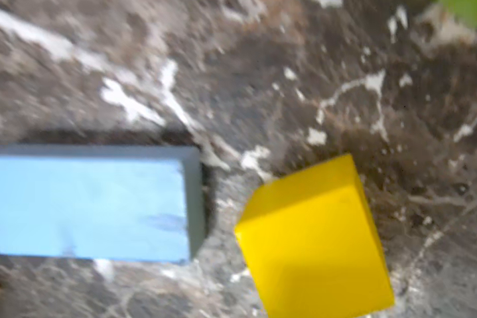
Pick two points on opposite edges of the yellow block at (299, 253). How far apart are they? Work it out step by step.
Physical size ≈ 3.0 cm
Endpoints: (250, 270), (375, 228)
Size in the image = √((375 − 250)² + (270 − 228)²) = 132 px
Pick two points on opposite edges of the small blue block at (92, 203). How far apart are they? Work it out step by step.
Physical size ≈ 3.0 cm
Endpoints: (92, 258), (93, 146)
Size in the image = √((93 − 92)² + (258 − 146)²) = 112 px
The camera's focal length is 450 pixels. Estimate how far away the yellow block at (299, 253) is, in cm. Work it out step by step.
Depth = focal length × physical size / size in the image = 450 × 3.0 / 132 = 10.2 cm
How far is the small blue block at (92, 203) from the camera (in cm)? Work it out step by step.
Depth = focal length × physical size / size in the image = 450 × 3.0 / 112 = 12.1 cm
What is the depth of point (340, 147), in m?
0.127
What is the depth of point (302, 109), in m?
0.125
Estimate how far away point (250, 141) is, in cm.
12.9
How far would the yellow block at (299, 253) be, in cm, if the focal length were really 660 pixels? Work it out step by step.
Depth = focal length × physical size / size in the image = 660 × 3.0 / 132 = 15.0 cm
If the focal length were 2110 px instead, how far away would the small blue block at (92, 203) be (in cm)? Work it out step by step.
Depth = focal length × physical size / size in the image = 2110 × 3.0 / 112 = 56.5 cm
